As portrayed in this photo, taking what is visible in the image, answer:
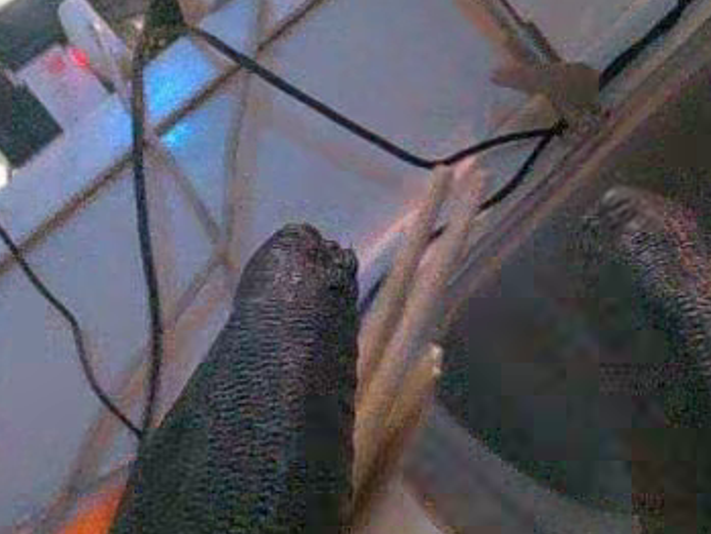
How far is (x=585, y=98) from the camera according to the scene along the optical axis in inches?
21.80

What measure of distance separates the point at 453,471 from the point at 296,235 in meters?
0.243

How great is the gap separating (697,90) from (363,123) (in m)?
0.231

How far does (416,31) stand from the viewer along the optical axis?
0.577 m

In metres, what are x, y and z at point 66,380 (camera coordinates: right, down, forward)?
(-0.184, 0.072, 0.546)

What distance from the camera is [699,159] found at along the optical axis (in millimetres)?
541

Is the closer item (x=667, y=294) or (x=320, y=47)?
(x=667, y=294)

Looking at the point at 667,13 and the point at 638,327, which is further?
the point at 667,13

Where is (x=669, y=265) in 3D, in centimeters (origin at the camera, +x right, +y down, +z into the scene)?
(3.1, 0.0, 8.0)

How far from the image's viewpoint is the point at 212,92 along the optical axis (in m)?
0.555

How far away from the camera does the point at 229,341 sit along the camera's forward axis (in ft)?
0.259

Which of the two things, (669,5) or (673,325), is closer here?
(673,325)

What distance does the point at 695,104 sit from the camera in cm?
54.0

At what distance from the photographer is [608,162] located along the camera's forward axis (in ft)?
1.750

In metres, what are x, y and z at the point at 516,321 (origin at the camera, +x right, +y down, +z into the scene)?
(0.100, 0.033, 0.509)

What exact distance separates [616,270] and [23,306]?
51.2cm

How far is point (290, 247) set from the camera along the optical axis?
0.318ft

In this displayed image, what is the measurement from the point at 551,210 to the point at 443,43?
0.150 meters

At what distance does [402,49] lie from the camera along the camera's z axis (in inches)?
22.70

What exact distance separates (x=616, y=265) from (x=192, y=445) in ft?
0.155

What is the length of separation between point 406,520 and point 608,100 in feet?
1.263
